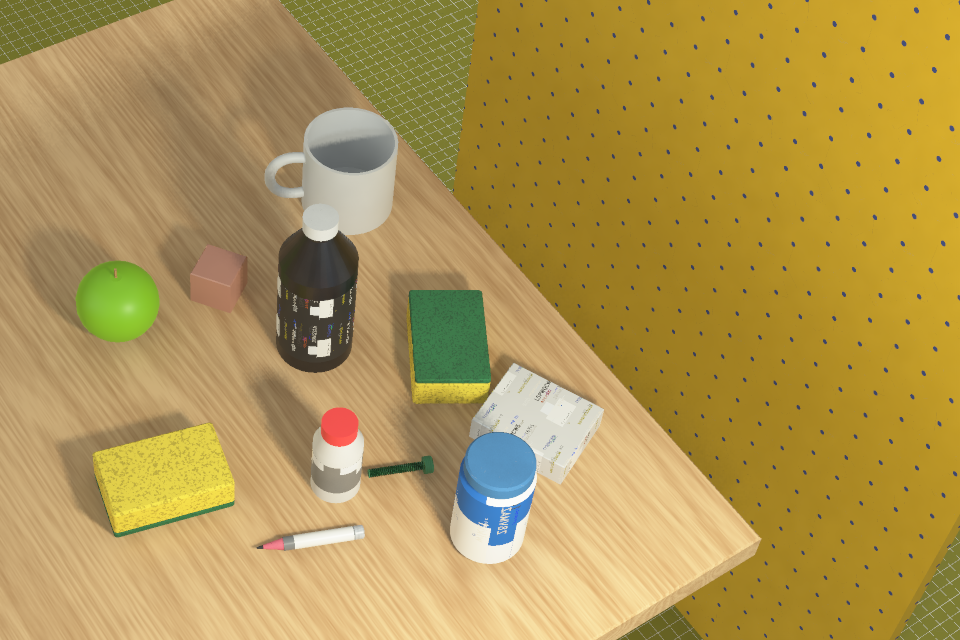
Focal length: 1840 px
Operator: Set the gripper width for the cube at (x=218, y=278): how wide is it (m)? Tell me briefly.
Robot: The true width of the cube at (x=218, y=278) is 0.05 m.
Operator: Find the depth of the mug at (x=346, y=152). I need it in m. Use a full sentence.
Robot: The photo places the mug at (x=346, y=152) at a depth of 1.76 m.
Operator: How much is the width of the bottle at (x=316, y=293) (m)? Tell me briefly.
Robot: The bottle at (x=316, y=293) is roughly 0.07 m across.
